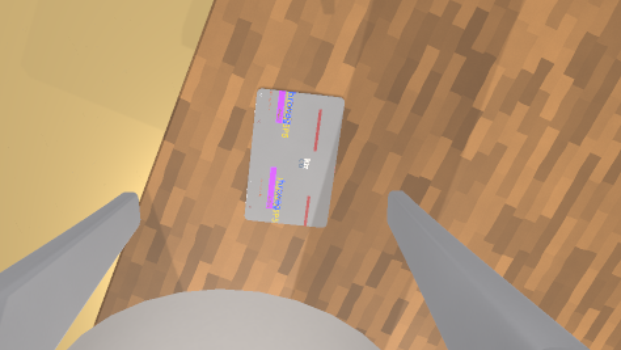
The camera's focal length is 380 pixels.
Prompt: Is the card left or right of the gripper, and by how much? Give it in cm. Return JSON. Use signs: + is right.
Response: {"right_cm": 1.4}

Prompt: Is the spot at pixel <287, 100> left or right of the gripper, and by how much? Give it in cm. Return JSON. Count right as positive.
Response: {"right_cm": 1.1}

Prompt: Is the spot at pixel <619, 253> left or right of the gripper, and by how much? Give it in cm. Return JSON. Use signs: + is right.
Response: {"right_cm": 23.4}

Prompt: Along the approach direction, how far must the gripper still advance to reach the card? Give it in cm. Return JSON.
Response: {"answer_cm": 7.7}

Prompt: Measured only along the gripper's pointing direction, how far away from the fingertips is the spot at pixel <619, 253>? Give it in cm. Return JSON.
Response: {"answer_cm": 7.9}

